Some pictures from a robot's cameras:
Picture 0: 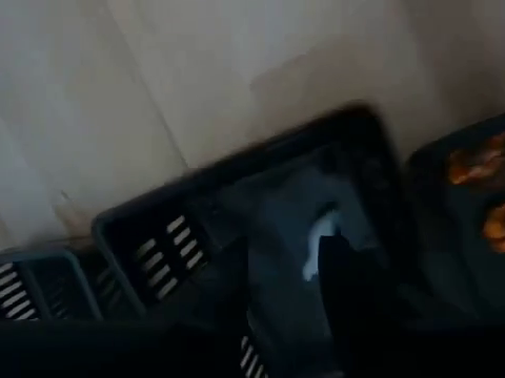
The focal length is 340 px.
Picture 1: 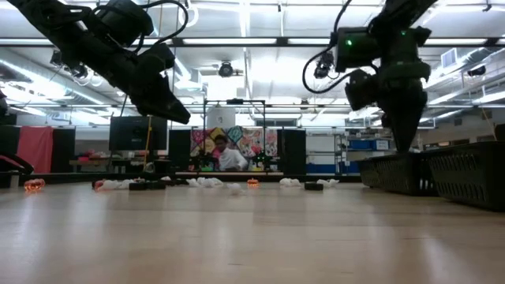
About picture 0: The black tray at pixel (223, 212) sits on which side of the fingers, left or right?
Left

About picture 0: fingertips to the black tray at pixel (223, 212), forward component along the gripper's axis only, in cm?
Approximately 6.0 centimetres

